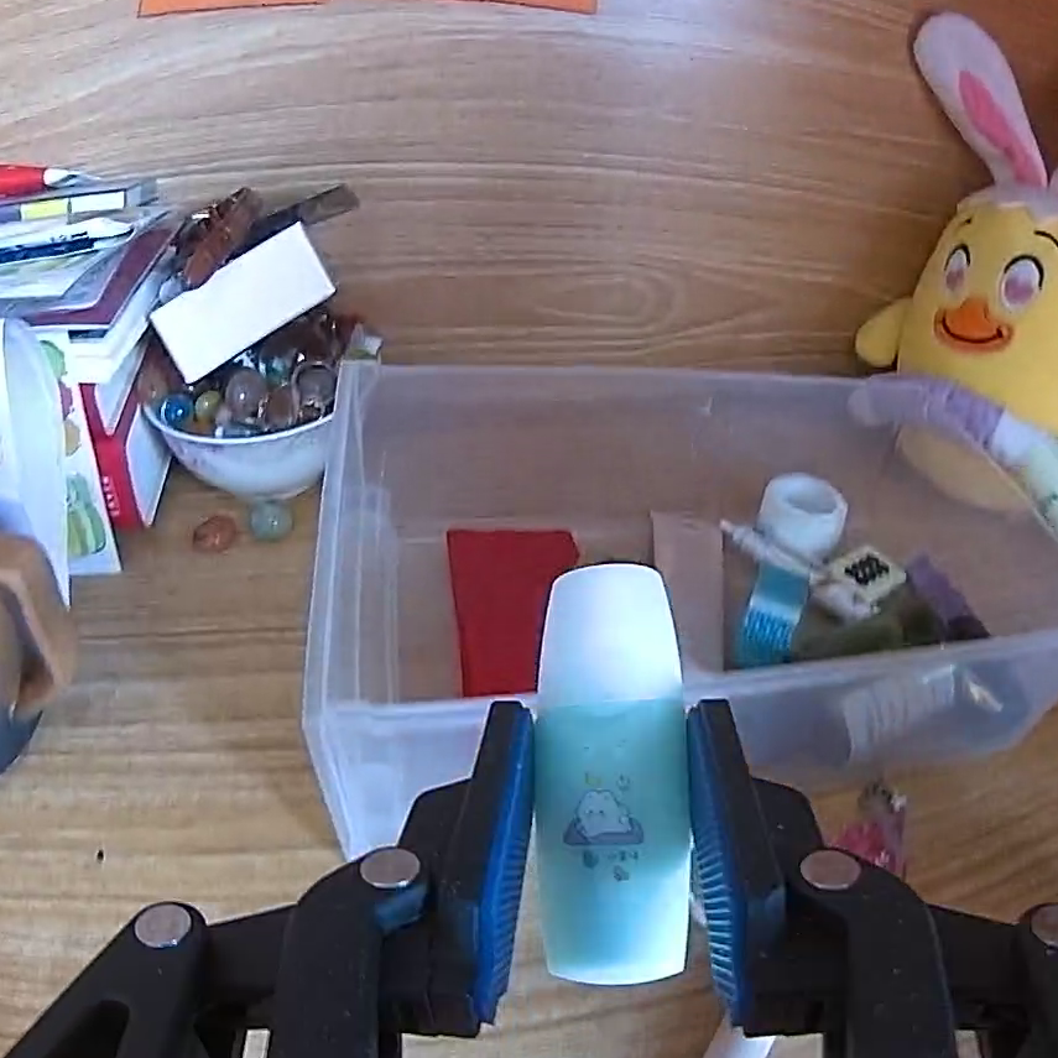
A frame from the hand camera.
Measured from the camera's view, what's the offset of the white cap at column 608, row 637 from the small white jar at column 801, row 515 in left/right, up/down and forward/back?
8.2 centimetres to the left; 2.6 centimetres down; 19.5 centimetres back

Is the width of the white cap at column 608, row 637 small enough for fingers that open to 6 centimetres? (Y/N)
Y

